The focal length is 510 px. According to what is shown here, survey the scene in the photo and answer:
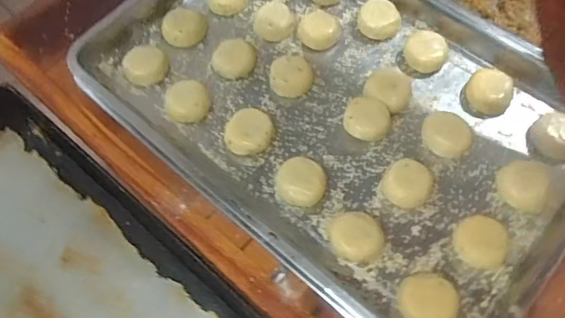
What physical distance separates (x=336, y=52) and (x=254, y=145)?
0.187 meters

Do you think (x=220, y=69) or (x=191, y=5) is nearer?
(x=220, y=69)

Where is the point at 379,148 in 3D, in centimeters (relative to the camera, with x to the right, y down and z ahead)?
(11.9, -1.3, 62.1)

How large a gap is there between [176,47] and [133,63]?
6.9 centimetres

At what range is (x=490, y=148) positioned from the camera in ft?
2.004

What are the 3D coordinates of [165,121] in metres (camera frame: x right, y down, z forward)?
(-0.147, -0.047, 0.638)

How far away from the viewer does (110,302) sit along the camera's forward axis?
63.6cm

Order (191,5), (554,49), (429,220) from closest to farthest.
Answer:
(554,49) < (429,220) < (191,5)

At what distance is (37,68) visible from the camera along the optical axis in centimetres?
72.8

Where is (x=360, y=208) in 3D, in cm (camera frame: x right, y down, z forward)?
(9.1, 5.7, 58.5)

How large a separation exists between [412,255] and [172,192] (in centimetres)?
29.5

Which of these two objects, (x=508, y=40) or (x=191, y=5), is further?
(x=191, y=5)

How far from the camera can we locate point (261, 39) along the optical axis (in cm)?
69.7

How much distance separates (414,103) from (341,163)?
0.427 feet

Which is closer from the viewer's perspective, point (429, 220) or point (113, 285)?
point (429, 220)

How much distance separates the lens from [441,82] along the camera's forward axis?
0.668 meters

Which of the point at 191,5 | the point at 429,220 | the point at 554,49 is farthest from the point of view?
the point at 191,5

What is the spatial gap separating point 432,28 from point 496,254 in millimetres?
324

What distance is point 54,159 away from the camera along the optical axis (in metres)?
0.725

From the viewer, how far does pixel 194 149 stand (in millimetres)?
616

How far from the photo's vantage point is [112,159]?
0.671 metres

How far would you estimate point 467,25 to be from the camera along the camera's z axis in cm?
67.5

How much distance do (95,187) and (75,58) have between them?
17.2cm
